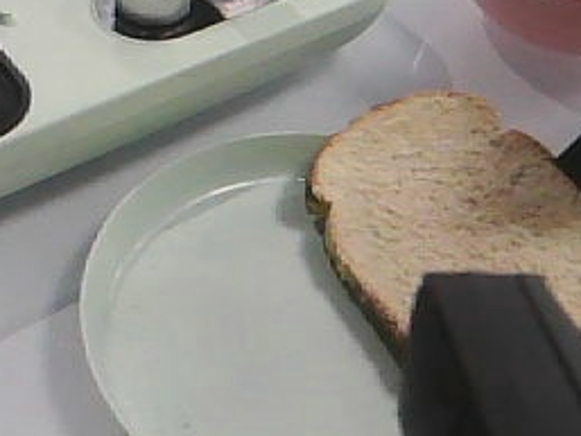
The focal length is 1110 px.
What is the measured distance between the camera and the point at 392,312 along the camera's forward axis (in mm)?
435

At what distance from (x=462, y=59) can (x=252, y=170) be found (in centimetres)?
15.0

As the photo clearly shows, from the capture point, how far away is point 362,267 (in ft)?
1.465

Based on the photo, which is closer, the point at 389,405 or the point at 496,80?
the point at 389,405

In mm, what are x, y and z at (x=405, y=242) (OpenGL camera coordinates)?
(46, -9, -454)

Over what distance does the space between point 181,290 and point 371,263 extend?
7.7 cm

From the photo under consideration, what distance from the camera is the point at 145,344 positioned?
43.2cm

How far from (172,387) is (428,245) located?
11.6 centimetres

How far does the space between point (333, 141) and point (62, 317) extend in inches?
5.40

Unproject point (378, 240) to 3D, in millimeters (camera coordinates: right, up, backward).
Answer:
(35, -9, -455)

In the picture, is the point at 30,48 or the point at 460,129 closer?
the point at 30,48

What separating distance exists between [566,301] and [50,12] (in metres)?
0.242

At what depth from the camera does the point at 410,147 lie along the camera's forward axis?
18.94 inches

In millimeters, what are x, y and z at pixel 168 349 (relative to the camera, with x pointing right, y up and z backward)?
(-47, -50, -432)

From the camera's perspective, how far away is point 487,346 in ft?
0.333

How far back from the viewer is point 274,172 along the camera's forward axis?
0.498 m

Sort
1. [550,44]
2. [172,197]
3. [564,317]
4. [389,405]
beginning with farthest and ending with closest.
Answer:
1. [550,44]
2. [172,197]
3. [389,405]
4. [564,317]

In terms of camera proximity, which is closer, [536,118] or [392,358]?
[392,358]

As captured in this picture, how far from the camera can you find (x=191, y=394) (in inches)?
16.53

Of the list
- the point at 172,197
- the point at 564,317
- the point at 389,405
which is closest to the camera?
the point at 564,317

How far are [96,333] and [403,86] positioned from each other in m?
0.221

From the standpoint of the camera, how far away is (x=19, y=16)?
467 millimetres

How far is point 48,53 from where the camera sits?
0.454 m
